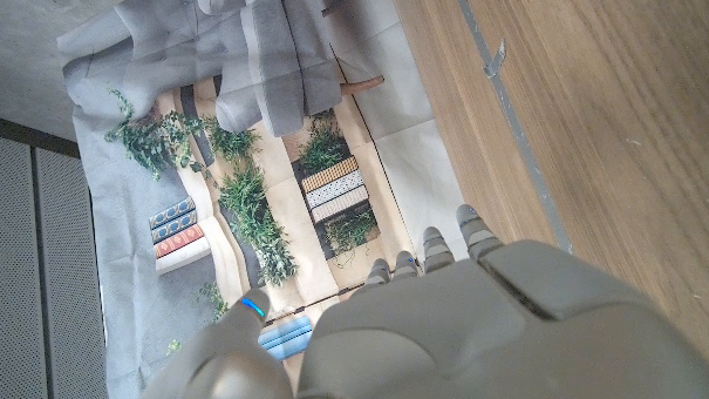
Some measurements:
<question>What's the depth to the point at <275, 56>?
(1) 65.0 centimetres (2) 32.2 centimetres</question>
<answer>1</answer>
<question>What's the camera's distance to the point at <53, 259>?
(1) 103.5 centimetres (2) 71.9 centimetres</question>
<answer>1</answer>
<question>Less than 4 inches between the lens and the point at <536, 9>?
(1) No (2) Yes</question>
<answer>1</answer>
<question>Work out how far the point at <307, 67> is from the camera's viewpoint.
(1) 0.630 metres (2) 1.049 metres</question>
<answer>1</answer>
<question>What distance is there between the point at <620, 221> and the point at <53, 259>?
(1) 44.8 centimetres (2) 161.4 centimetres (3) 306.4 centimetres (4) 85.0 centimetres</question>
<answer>2</answer>
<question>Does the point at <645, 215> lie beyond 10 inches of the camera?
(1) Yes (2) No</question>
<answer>2</answer>
